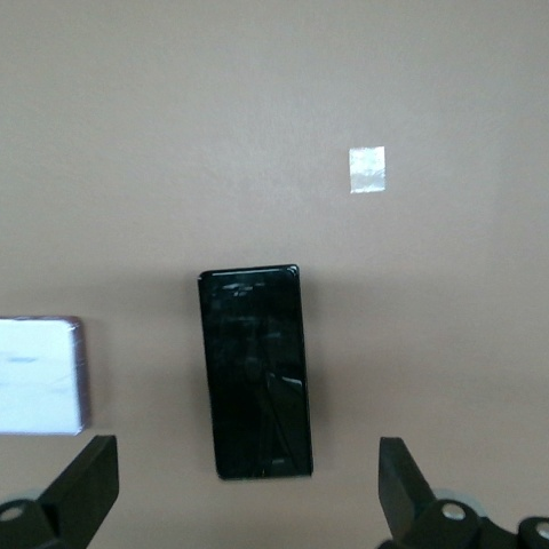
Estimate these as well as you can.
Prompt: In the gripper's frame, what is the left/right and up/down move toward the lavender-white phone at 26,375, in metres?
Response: 0.170 metres to the left / 0.020 metres down

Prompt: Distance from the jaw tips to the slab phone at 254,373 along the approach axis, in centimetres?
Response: 14.5 centimetres

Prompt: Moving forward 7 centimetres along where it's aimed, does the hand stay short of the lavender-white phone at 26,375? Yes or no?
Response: yes

